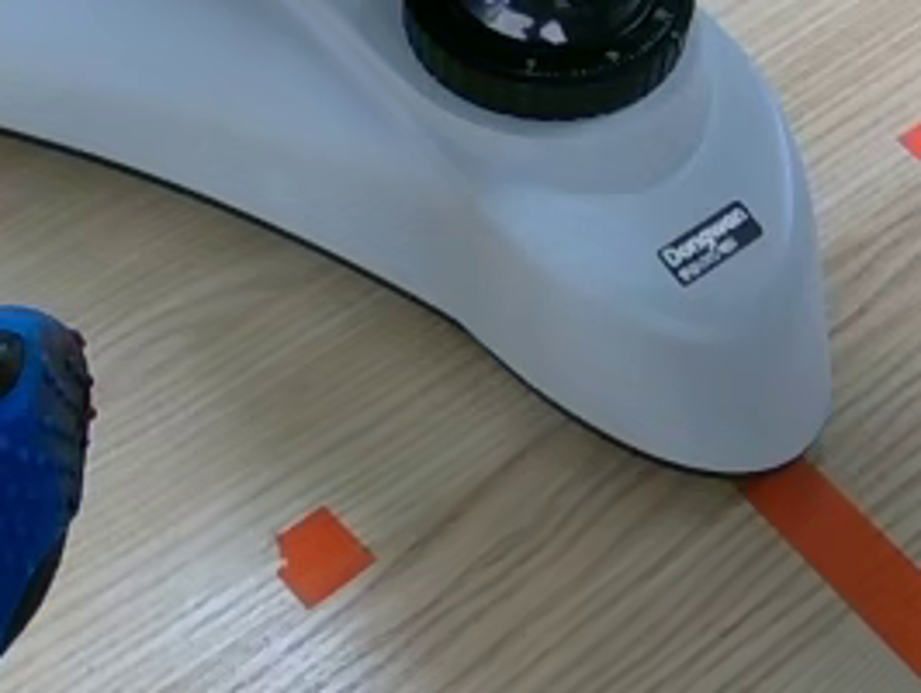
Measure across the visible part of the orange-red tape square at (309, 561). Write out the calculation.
True size ≈ 2.0 cm
Endpoints: (281, 581), (352, 531)
Size in the image = √((352 - 281)² + (581 - 531)²) = 87 px
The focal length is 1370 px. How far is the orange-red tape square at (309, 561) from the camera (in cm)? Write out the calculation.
Distance = focal length × true size / size in the image = 1370 × 2.0 / 87 = 31.5 cm
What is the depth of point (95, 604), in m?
0.31
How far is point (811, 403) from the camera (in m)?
0.32
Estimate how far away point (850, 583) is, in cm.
31.8
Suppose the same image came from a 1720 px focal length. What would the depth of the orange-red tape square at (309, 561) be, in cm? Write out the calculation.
Distance = focal length × true size / size in the image = 1720 × 2.0 / 87 = 39.5 cm
